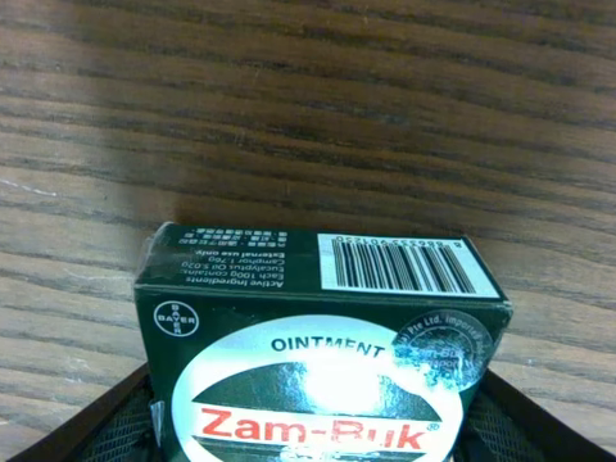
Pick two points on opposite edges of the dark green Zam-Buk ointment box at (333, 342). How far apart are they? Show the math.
Physical size ≈ 6.0 cm
Opposite edges: (144, 342), (498, 342)
Size in pixels = 498 − 144 = 354 px
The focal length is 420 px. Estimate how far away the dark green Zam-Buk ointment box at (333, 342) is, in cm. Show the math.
Distance = focal length × physical size ÷ size in pixels = 420 × 6.0 ÷ 354 = 7.1 cm
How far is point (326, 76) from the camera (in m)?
0.075
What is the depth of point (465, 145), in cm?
8.1
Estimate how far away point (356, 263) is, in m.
0.075
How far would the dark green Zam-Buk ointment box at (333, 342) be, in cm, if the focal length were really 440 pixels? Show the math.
Distance = focal length × physical size ÷ size in pixels = 440 × 6.0 ÷ 354 = 7.5 cm
